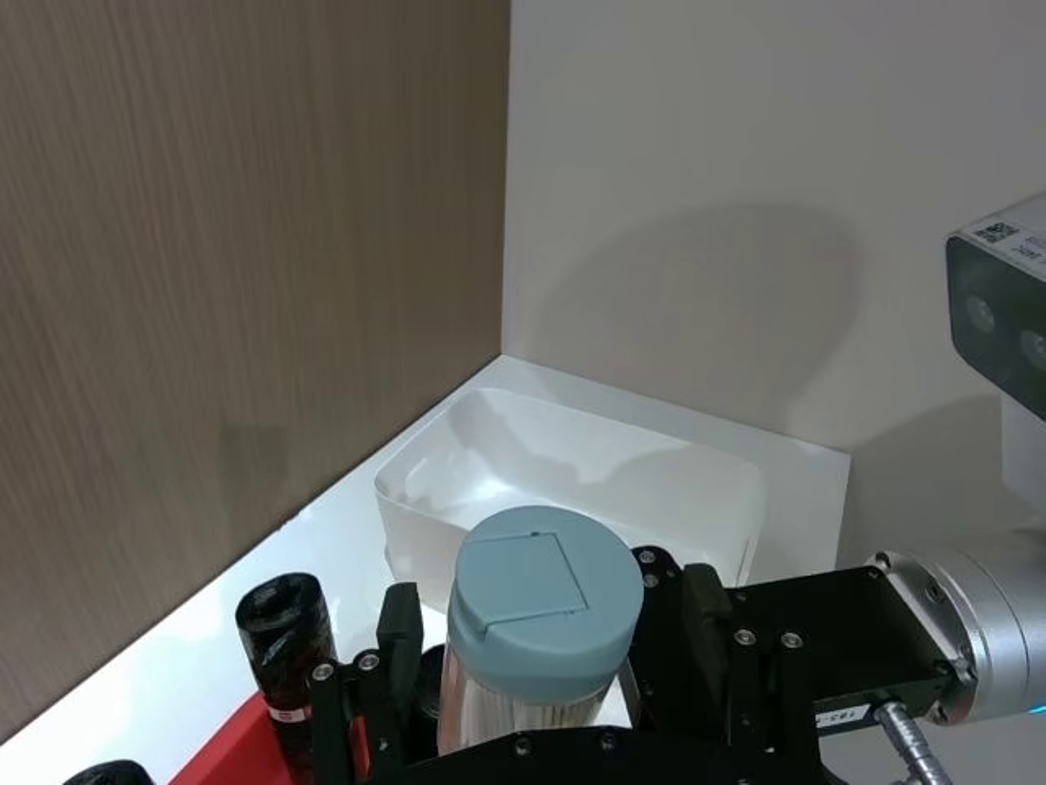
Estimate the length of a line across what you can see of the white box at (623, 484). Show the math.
Actual size ≈ 33.1 cm
Edges: (380, 506), (762, 473)
Size in pixels = √((762 − 380)² + (506 − 473)²) = 383 px
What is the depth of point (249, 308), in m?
0.535
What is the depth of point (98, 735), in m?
0.457
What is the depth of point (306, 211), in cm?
56.3
